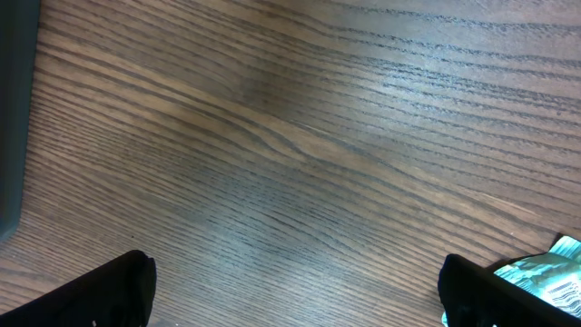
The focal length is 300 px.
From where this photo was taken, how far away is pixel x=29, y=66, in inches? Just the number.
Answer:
6.3
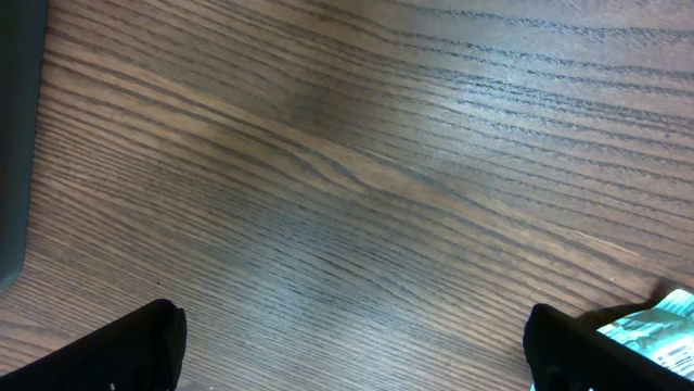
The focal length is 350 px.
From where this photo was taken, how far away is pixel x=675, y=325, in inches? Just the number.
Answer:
6.4
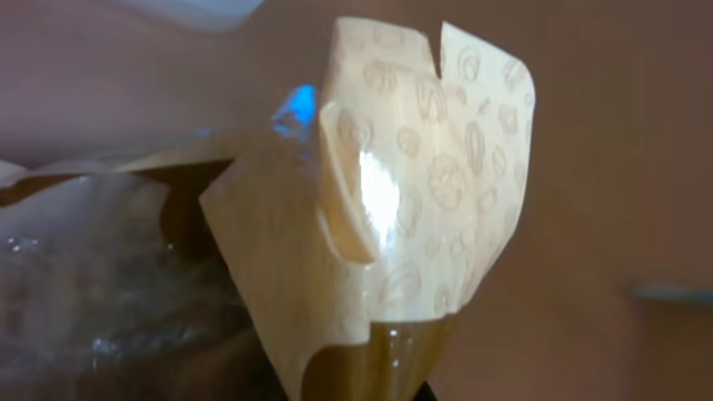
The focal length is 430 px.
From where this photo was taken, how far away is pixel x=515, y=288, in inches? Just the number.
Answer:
17.4
